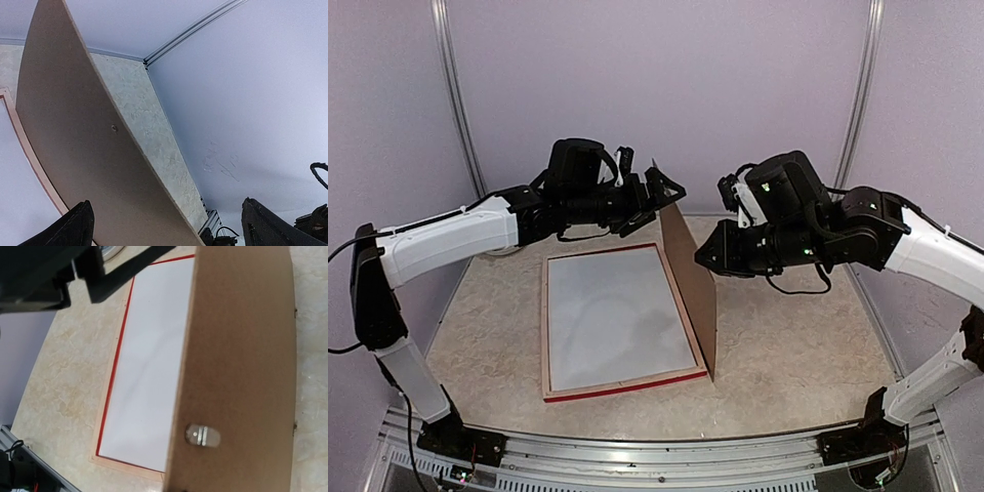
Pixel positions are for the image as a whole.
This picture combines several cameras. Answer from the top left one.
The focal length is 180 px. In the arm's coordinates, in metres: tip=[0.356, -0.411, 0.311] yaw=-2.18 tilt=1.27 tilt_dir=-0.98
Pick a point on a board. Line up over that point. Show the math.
Board: pixel (77, 143)
Spot straight below the gripper: (44, 216)
Error right in the image: about -0.034 m (measured parallel to the ground, though from here the point appears right of the landing spot)
Error up in the image: about 0.061 m
Image right, in the arm's axes = (cos(yaw), sin(yaw)) = (cos(-2.18), sin(-2.18)) = (-0.572, -0.820)
Image up, in the arm's axes = (-sin(yaw), cos(yaw)) = (0.820, -0.572)
Move = error right * image right + error up * image up = -0.034 * (-0.572, -0.820) + 0.061 * (0.820, -0.572) = (0.069, -0.007) m
Goal = tip + move = (0.356, -0.411) + (0.069, -0.007) = (0.425, -0.418) m
Distance to move = sqrt(0.069^2 + (-0.007)^2) = 0.069 m
Already lined up (within 0.02 m)? 0.069 >= 0.02, so no
